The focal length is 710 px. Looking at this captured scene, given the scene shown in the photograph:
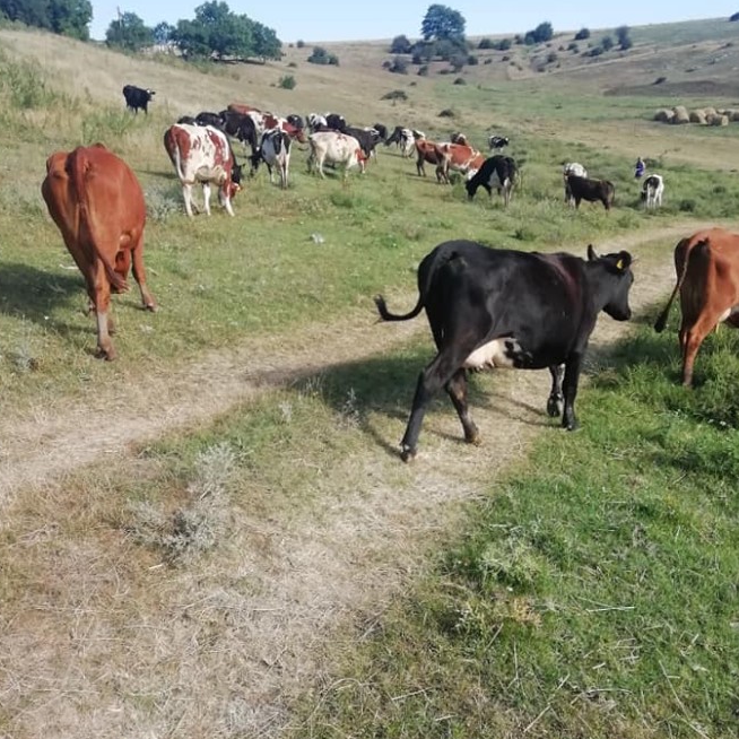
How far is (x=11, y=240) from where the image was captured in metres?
9.77

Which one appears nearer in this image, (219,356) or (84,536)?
(84,536)

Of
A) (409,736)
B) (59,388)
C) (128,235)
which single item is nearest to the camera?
(409,736)

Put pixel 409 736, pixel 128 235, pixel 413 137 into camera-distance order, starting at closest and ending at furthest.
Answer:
pixel 409 736 < pixel 128 235 < pixel 413 137

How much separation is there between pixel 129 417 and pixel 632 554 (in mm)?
3910

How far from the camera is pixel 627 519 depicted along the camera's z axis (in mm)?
4643

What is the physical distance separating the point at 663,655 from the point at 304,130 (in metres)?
28.5

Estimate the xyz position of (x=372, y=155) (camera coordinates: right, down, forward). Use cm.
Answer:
(10, -800, 2667)

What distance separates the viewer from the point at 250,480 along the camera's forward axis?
4925 millimetres

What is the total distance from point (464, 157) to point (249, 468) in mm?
20240

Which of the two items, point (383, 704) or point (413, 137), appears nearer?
point (383, 704)

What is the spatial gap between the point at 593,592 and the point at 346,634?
1401mm

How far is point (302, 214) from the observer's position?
13.9 metres

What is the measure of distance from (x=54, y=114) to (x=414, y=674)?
17932 mm

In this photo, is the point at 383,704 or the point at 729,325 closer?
the point at 383,704

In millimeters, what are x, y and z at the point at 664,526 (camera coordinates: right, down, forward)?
(1875, 994, 4540)

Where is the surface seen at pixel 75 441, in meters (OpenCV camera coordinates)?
(-2.21, 0.54, 5.32)

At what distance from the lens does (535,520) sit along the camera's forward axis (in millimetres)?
4574

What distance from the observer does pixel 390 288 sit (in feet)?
33.0

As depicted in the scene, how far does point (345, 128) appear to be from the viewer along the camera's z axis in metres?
26.6

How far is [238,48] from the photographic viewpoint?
77387 millimetres

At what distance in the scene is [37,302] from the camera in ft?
25.5

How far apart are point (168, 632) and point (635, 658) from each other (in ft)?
7.64
